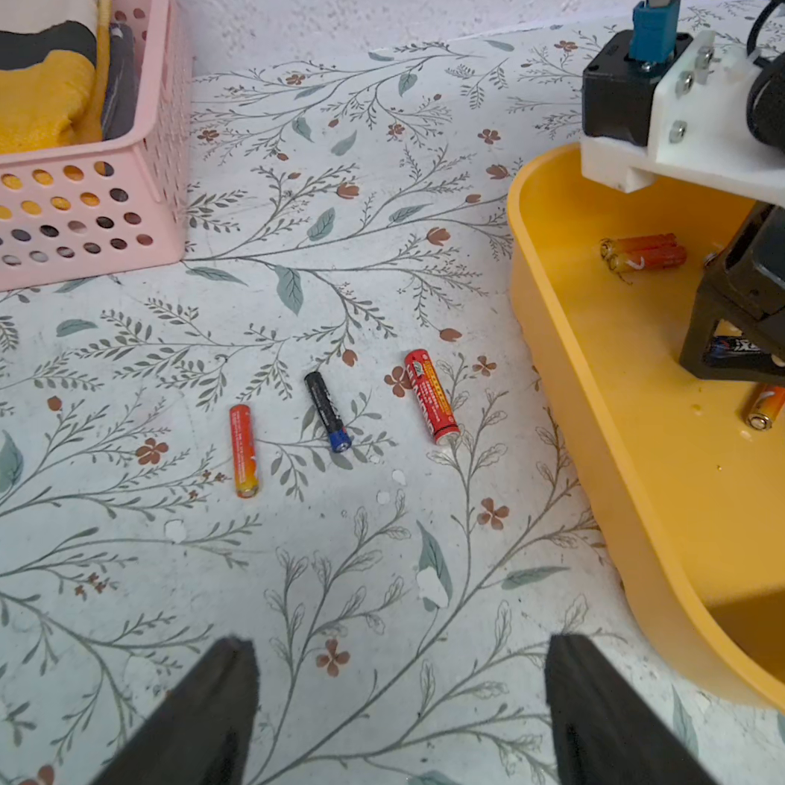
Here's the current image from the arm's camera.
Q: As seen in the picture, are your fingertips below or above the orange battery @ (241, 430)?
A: below
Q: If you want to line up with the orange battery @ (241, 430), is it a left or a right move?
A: left
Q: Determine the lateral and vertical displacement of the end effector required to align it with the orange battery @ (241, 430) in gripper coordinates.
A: left 8.2 cm / down 4.1 cm
